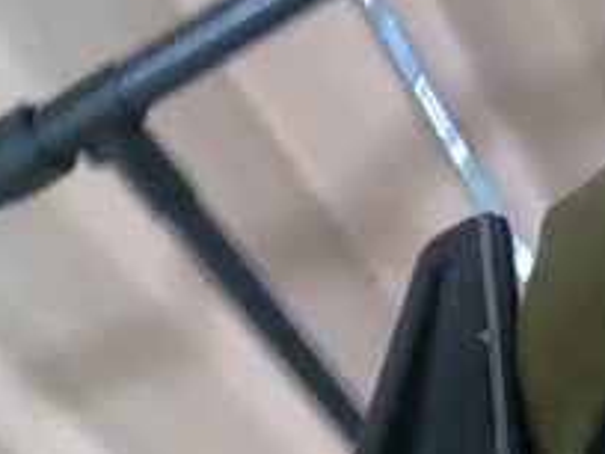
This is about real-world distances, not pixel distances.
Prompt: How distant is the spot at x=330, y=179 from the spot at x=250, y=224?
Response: 7 cm.

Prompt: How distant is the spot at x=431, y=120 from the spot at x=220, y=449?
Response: 36 cm.

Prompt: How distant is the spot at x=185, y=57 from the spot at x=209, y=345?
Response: 44 cm.

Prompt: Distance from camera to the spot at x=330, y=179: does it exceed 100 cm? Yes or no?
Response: No.

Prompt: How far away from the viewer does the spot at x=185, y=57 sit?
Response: 37 cm.

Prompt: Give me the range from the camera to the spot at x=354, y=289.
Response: 79 cm.

